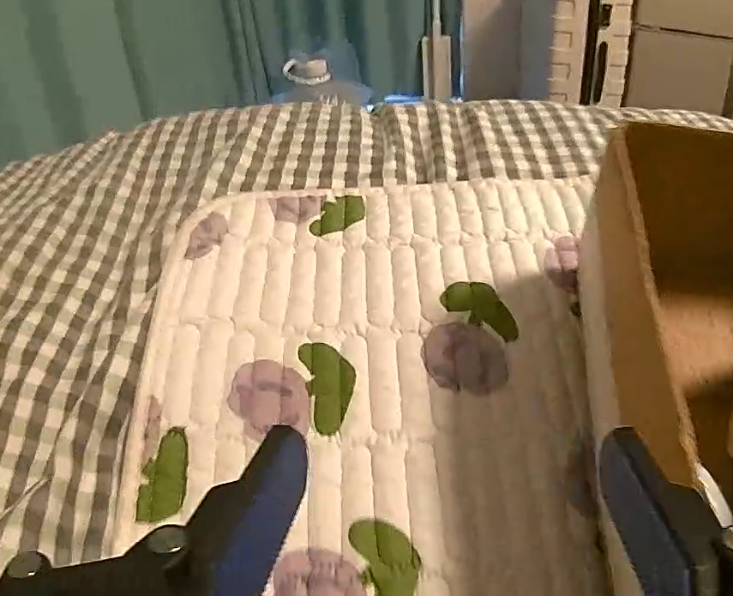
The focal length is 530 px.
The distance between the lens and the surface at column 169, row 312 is 27 centimeters.
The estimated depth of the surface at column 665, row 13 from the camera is 129 centimeters.
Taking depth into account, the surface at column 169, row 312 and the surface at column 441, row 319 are 15 centimeters apart.
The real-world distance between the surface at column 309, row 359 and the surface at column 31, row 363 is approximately 16 centimeters.
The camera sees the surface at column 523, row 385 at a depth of 26 centimeters.
